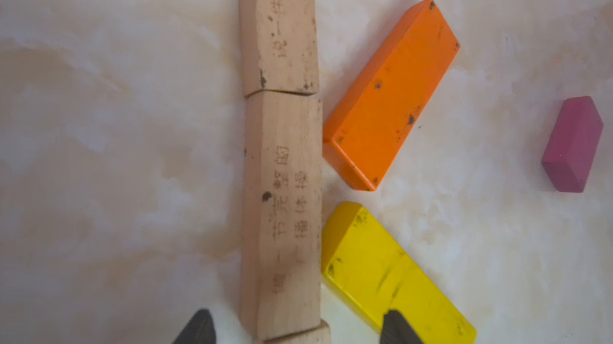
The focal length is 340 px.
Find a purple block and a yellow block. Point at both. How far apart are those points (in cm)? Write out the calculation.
Purple block: at (566, 158), depth ≈ 21.2 cm
Yellow block: at (370, 270), depth ≈ 12.8 cm
Difference across the image ≈ 14.7 cm
Depth difference = 21.2 - 12.8 = 8.4 cm
Distance = √(difference across the image² + depth difference²) = √(14.7² + 8.4²) = 16.9 cm
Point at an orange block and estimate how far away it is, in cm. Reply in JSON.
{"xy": [370, 123], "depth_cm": 13.4}
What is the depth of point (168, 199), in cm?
10.8
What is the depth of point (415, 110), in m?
0.148
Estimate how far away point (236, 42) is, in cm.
12.3
